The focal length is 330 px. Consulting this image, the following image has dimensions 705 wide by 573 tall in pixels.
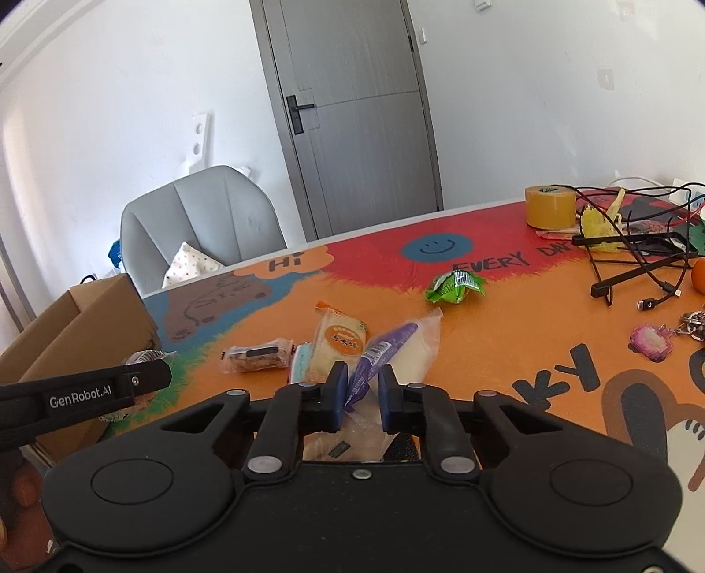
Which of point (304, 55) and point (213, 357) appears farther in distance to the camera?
point (304, 55)

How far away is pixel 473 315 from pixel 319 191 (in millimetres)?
1669

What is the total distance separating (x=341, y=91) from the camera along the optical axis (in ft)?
5.107

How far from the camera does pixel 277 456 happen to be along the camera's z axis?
0.059 metres

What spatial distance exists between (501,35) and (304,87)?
1.095m

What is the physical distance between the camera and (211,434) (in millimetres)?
65

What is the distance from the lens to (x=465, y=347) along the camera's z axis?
247mm

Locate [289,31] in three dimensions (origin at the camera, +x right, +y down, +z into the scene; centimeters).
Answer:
(-39.2, -140.0, 134.0)

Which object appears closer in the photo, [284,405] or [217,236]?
[284,405]

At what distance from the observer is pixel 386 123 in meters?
1.679

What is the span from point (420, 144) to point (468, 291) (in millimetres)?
1695

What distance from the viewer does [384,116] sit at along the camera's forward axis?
165.9cm

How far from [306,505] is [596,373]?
0.745 ft

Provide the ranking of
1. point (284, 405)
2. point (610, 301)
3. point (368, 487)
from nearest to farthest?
point (368, 487), point (284, 405), point (610, 301)

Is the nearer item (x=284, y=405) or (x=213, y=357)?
(x=284, y=405)

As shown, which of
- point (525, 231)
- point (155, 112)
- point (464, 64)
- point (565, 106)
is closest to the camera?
point (525, 231)

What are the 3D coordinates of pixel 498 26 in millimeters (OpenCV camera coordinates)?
(458, -890, 767)

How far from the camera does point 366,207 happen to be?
190.0cm

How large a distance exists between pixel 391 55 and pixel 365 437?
1940 mm

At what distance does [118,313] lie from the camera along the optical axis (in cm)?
25.5

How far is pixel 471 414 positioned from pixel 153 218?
93.7cm

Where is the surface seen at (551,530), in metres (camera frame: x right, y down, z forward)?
(0.030, 0.037, 0.035)

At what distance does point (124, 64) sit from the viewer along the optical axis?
119.5 centimetres
